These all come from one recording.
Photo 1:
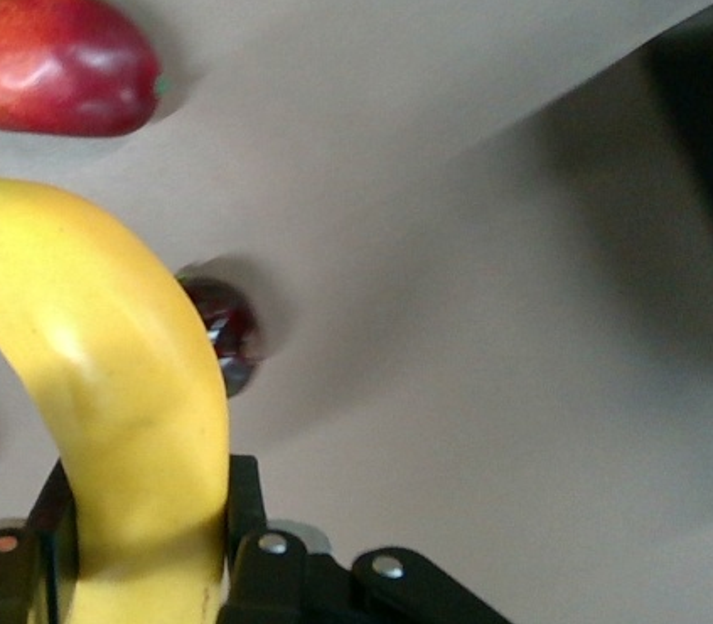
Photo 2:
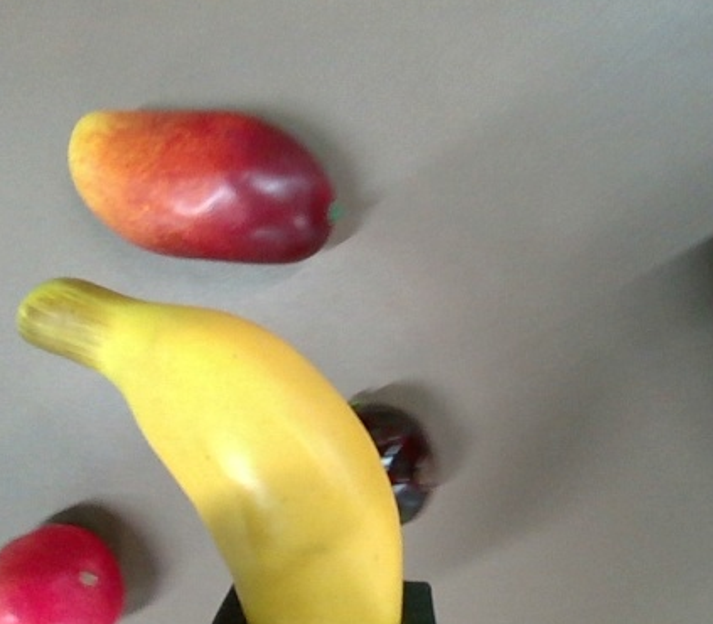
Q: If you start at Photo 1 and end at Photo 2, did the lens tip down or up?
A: up
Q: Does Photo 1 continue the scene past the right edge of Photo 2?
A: yes
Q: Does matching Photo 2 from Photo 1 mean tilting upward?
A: yes
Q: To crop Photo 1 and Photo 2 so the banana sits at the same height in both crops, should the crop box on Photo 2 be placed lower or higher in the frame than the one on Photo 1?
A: lower
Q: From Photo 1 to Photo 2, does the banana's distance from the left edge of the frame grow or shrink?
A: grow
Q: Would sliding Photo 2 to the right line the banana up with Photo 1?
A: no
